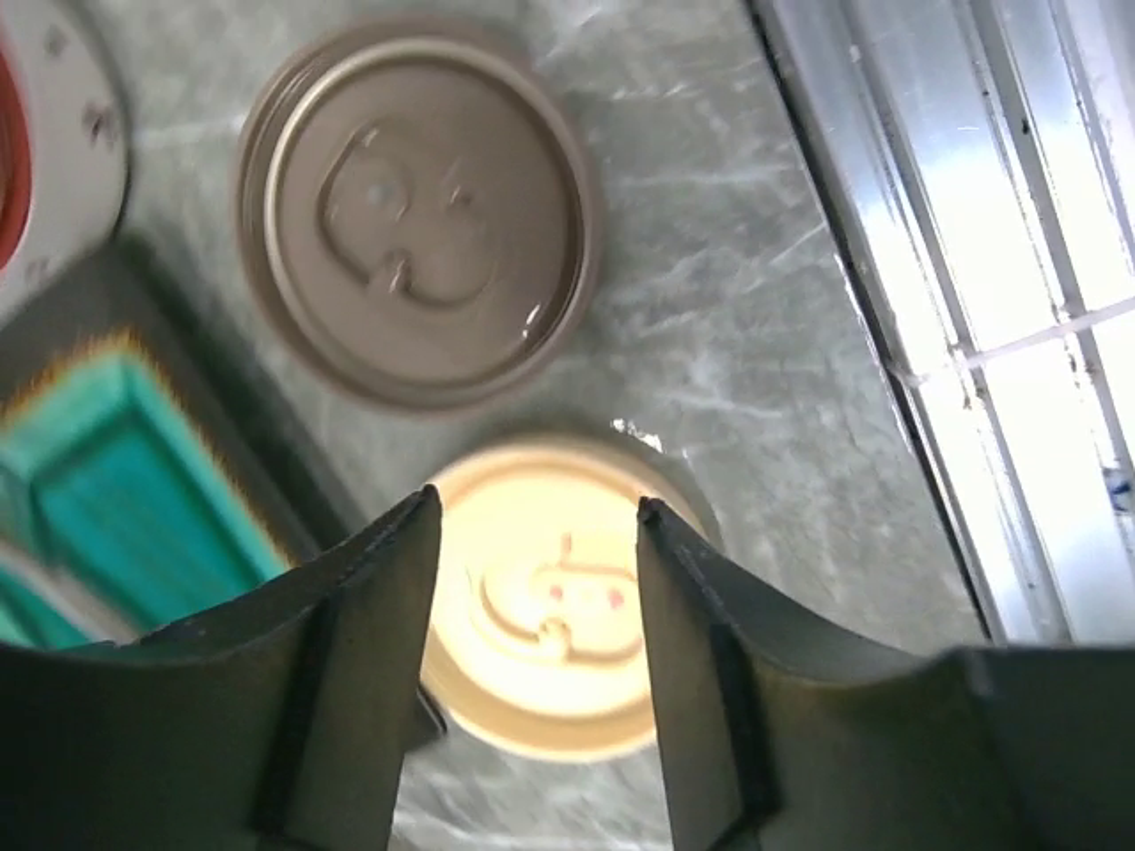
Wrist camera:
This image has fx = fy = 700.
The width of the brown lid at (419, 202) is 0.115 m.
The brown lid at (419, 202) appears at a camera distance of 0.217 m.
